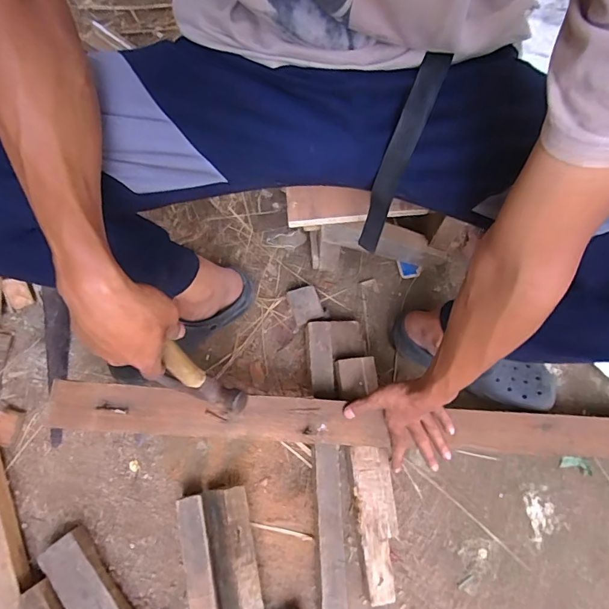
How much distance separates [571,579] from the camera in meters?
0.70

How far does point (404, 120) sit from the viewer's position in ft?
1.35

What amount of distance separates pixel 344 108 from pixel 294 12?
0.11 metres

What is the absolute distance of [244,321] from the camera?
0.79 meters

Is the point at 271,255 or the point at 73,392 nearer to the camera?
the point at 73,392

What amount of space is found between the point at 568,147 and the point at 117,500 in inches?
30.32

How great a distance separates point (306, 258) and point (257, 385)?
0.26m

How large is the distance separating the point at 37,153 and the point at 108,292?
0.373ft

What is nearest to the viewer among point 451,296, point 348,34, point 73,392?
point 348,34

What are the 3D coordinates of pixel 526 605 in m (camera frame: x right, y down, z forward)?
(0.351, 0.476, 0.686)

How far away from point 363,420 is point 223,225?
46.3 centimetres

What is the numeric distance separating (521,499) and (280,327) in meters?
0.50

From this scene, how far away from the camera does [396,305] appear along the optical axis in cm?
80.7

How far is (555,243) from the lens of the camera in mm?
313

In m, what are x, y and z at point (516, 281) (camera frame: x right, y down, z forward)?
(0.171, -0.018, 0.349)

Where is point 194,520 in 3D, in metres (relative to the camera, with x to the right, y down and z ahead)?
(-0.165, 0.323, 0.648)

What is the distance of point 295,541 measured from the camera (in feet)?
2.30

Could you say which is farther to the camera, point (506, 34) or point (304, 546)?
point (304, 546)

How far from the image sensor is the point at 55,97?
1.068 feet

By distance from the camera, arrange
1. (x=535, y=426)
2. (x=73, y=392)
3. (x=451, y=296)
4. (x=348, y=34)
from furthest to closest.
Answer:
(x=451, y=296)
(x=535, y=426)
(x=73, y=392)
(x=348, y=34)

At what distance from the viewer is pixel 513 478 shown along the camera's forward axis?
73.2 centimetres

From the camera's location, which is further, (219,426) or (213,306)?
(213,306)

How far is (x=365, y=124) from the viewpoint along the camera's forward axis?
43.3 centimetres
